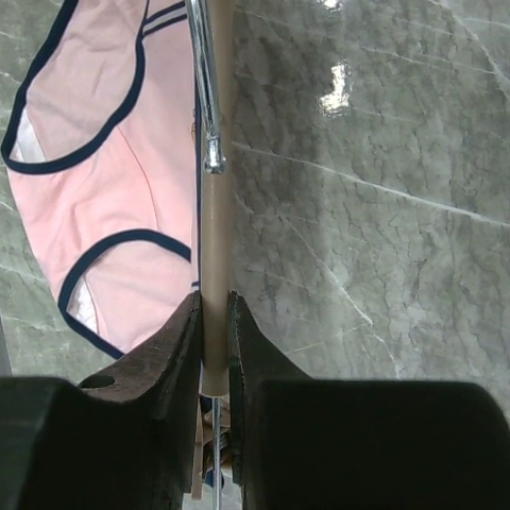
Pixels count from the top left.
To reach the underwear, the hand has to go left.
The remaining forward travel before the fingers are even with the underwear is 6 inches.
